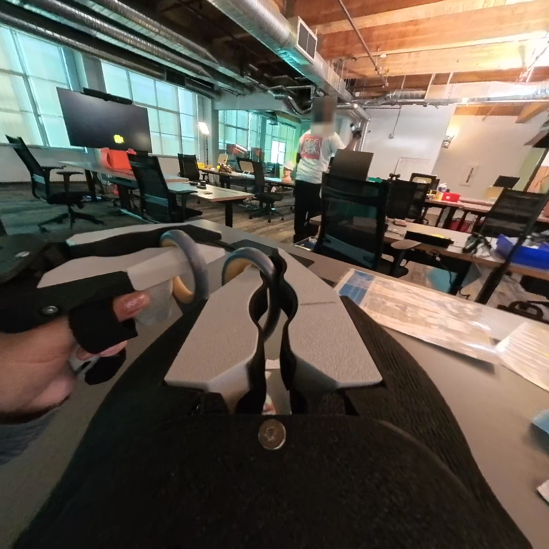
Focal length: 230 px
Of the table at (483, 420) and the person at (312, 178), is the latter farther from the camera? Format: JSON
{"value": true}
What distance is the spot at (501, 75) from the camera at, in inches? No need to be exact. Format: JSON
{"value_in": 187}
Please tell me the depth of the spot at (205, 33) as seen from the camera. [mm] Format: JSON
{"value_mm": 4696}
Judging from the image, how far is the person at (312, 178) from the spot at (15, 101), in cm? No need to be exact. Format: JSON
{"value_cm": 664}
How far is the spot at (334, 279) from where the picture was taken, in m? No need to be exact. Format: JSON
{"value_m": 0.56}
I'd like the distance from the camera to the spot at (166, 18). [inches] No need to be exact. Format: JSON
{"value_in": 161}
